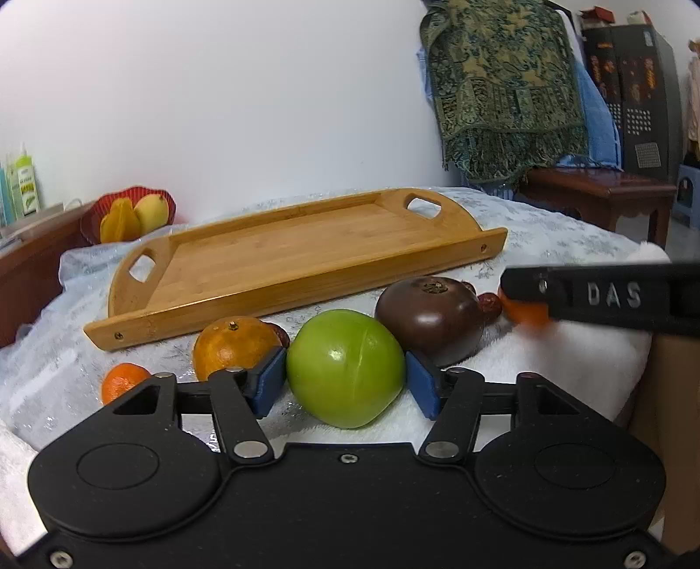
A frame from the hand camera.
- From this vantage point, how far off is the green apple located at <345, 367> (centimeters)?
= 13.4
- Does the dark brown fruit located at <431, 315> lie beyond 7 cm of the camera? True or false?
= True.
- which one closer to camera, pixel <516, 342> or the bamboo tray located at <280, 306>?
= pixel <516, 342>
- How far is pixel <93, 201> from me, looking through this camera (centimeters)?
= 57.6
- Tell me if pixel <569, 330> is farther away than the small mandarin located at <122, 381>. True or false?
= True.
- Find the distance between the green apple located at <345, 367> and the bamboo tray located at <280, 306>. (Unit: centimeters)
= 12.3
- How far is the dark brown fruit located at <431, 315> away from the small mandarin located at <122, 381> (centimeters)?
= 17.8
